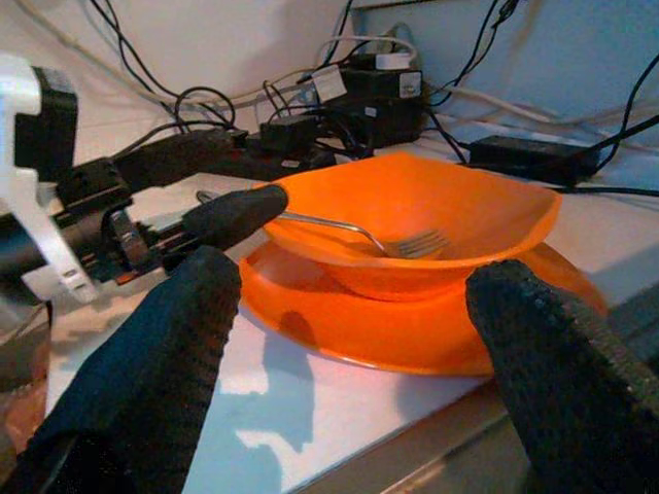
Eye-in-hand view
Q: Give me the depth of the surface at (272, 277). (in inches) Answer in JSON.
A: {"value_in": 11.4}
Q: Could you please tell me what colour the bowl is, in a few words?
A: Bright orange
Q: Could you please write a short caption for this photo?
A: Robot gripper near stacked tableware and a fork
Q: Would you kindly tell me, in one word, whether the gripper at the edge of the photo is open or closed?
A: Open
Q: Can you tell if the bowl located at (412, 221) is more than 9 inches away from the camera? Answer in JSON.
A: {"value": true}
